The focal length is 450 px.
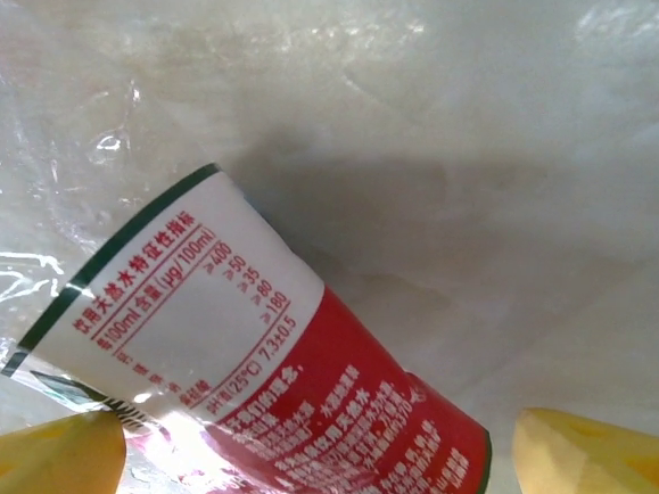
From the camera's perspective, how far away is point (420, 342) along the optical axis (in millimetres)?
100

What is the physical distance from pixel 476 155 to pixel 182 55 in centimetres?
5.6

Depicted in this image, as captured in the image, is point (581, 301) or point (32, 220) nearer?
point (581, 301)

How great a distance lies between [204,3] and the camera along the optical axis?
3.02 inches

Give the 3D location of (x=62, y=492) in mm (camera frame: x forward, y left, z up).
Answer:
(70, 44, -40)

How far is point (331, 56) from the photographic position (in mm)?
76

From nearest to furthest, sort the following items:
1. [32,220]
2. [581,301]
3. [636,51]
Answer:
[636,51] → [581,301] → [32,220]

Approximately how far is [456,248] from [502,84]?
0.099 ft

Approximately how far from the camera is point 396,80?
0.247 ft

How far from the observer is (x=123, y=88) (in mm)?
88

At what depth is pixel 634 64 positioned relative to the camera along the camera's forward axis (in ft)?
0.217

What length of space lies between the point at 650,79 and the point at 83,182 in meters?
0.110

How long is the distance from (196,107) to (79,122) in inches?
1.15

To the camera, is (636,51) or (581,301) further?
(581,301)

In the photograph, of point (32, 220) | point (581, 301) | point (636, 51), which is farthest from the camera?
point (32, 220)

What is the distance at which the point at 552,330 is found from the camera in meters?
0.091

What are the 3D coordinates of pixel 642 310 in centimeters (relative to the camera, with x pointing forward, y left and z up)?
(8.4, -5.8, -1.2)

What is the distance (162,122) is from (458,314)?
7.3cm

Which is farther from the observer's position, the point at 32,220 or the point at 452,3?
the point at 32,220

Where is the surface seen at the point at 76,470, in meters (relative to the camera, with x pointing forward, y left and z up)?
(0.074, 0.044, -0.039)

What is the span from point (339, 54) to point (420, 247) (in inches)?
1.52

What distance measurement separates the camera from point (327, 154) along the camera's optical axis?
0.084 m

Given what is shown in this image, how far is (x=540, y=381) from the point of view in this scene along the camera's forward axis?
97mm
